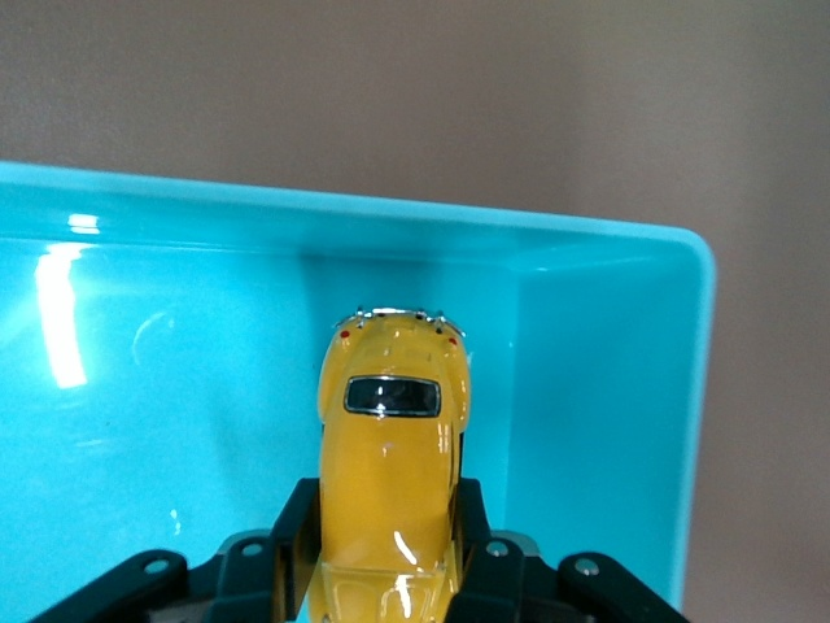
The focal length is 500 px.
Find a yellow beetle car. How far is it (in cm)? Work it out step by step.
Pixel: (393, 401)
Endpoints: (320, 464), (459, 470)
Size in pixels = sqrt((459 - 320)^2 + (470 - 464)^2) = 139 px
Actual size: about 3.9 cm
Depth = focal length * actual size / size in pixels = 500 * 3.9 / 139 = 14.0 cm
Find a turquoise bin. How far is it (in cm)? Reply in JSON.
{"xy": [171, 308], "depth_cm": 19.6}
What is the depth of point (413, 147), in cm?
21.9
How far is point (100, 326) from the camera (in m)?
0.19
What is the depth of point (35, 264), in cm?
17.9
